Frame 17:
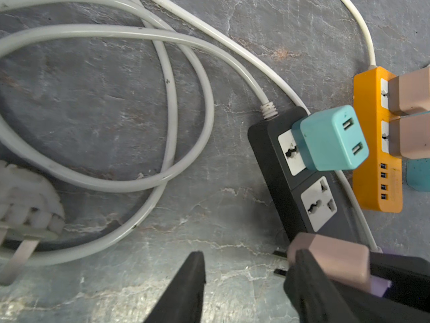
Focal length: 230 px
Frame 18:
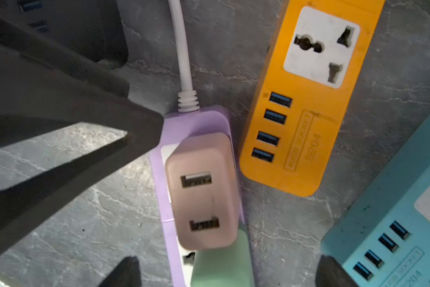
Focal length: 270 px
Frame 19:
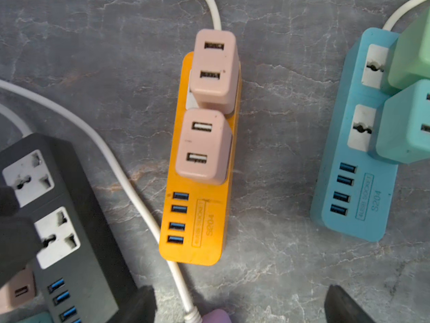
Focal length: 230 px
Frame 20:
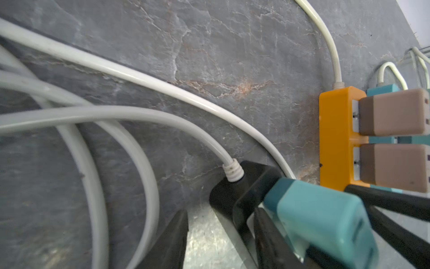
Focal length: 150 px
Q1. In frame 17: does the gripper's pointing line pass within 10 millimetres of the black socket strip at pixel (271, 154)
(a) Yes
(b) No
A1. (b) No

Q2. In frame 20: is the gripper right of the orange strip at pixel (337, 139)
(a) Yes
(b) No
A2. (b) No

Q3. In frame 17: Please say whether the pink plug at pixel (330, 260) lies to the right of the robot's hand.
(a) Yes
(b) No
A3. (a) Yes

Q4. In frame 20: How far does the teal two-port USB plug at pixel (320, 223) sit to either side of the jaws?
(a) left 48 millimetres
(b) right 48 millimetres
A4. (b) right 48 millimetres

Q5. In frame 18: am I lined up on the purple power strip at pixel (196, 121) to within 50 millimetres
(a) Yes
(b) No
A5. (a) Yes

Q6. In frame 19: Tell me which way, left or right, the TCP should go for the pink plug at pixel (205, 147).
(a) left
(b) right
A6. (a) left

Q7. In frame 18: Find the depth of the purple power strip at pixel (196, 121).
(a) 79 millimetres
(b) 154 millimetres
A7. (b) 154 millimetres

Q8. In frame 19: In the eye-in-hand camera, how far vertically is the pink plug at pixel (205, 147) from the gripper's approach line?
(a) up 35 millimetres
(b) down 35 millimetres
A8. (a) up 35 millimetres

